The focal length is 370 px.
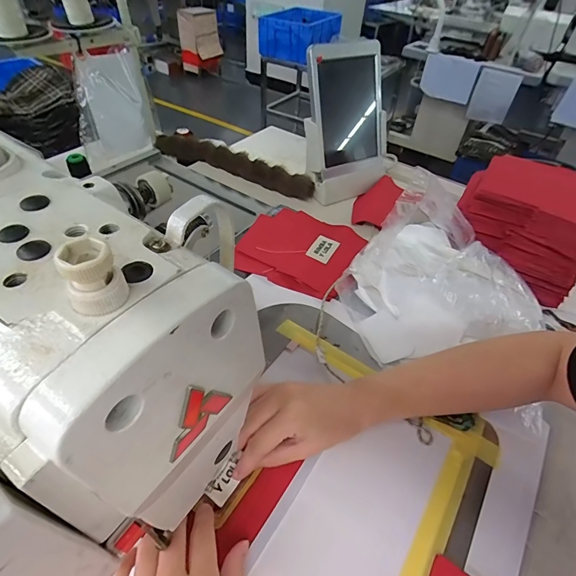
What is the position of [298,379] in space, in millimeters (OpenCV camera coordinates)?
(11, 101, 403)

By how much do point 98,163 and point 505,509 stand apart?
99.3 centimetres

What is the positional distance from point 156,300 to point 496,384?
336 millimetres

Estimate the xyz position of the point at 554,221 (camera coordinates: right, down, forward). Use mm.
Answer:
(347, -87, 477)

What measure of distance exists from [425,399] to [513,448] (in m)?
0.121

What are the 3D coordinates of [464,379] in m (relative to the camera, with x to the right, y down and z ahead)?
(0.167, 0.087, 0.347)

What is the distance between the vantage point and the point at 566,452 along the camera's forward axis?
39.0cm

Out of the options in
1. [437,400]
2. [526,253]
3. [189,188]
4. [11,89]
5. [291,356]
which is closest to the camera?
[437,400]

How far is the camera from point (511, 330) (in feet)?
1.380

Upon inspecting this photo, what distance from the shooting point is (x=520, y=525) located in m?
0.333

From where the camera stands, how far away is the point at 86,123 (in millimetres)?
817

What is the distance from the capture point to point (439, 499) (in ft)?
1.098

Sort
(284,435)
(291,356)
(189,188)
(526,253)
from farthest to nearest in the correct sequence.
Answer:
1. (189,188)
2. (526,253)
3. (291,356)
4. (284,435)

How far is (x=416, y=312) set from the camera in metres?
0.459

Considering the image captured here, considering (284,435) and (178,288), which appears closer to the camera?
(178,288)

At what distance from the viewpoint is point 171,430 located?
153 mm

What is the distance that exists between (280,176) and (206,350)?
0.579 meters

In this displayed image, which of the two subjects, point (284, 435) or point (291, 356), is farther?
point (291, 356)

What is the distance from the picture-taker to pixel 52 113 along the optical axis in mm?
1226

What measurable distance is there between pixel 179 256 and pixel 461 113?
9.305ft

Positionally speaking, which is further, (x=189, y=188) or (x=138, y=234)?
(x=189, y=188)

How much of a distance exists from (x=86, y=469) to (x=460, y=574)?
31.6cm

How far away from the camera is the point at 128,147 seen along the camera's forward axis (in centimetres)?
91.1
